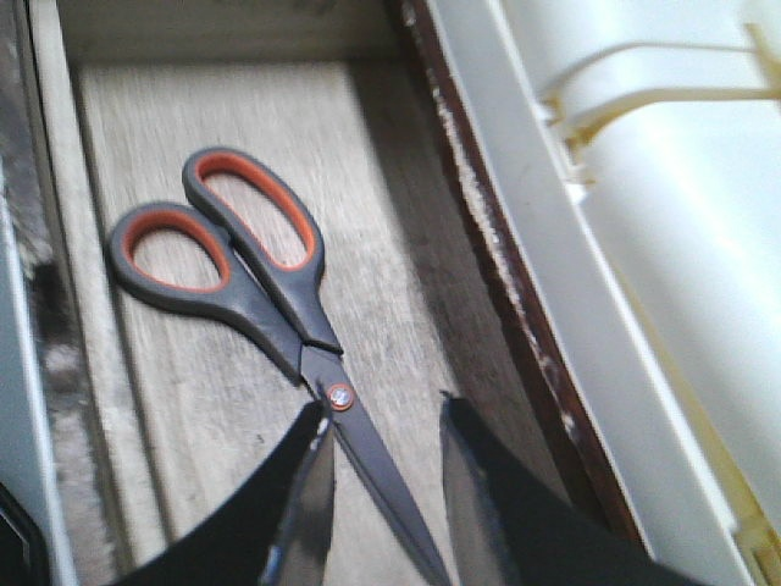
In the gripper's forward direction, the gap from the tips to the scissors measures 12 centimeters.
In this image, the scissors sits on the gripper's left.
